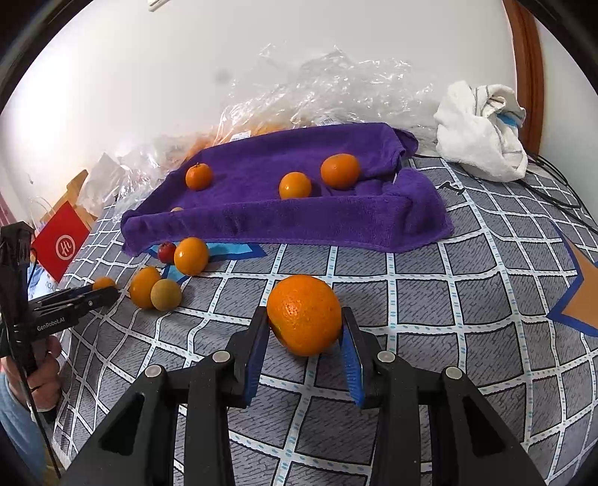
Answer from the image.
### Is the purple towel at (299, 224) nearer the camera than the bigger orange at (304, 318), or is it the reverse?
The bigger orange

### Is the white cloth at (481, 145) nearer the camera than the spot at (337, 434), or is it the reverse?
The spot at (337, 434)

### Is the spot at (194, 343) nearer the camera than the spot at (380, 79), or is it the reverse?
The spot at (194, 343)

